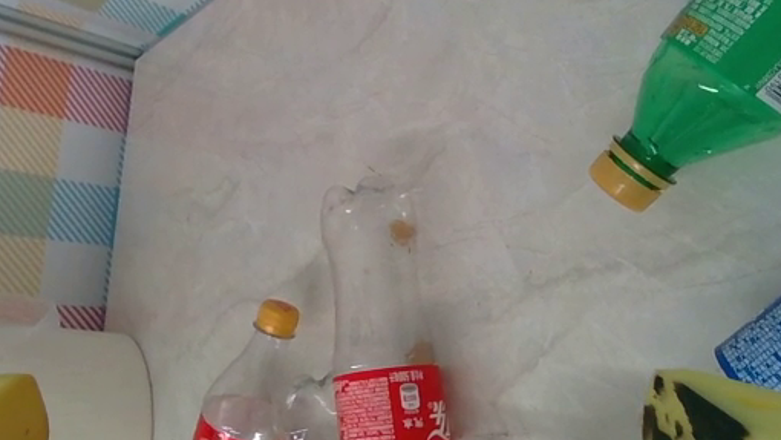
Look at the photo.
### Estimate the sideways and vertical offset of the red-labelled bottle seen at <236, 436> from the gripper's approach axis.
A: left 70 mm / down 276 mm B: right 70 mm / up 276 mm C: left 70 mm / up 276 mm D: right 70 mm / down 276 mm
A

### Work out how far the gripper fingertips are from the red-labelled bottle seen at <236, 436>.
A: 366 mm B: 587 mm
A

